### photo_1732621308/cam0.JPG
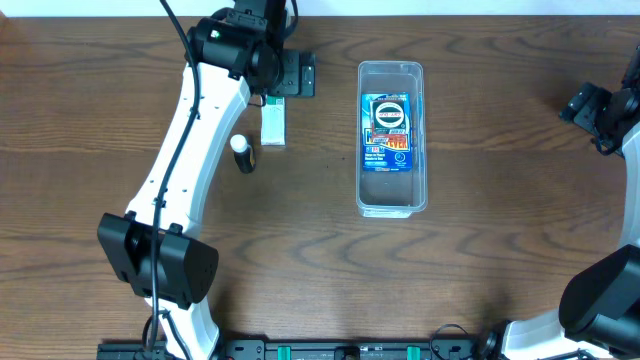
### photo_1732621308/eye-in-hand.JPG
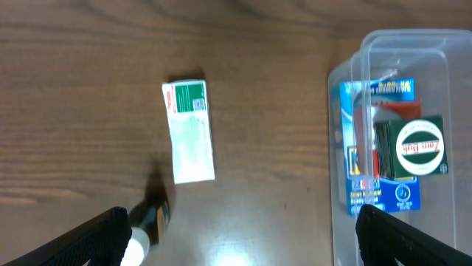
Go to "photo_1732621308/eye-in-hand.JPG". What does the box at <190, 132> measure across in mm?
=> Around 49 millimeters
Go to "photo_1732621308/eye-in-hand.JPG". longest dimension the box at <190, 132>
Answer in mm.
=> Around 123 millimeters
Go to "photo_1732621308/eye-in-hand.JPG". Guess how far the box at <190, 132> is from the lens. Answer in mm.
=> Around 288 millimeters
